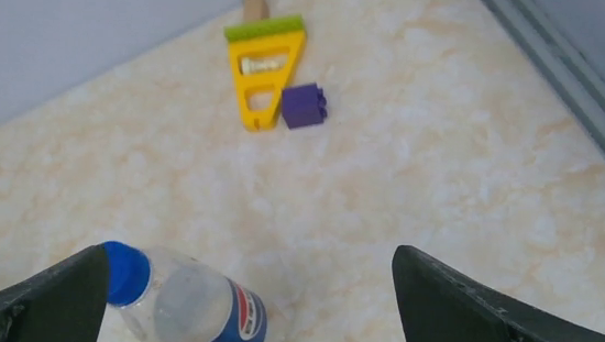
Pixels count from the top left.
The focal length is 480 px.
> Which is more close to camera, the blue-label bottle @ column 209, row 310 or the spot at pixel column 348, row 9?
The blue-label bottle @ column 209, row 310
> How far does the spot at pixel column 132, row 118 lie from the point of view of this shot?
Roughly 592mm
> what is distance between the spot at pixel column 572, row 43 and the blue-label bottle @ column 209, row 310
Roughly 440mm
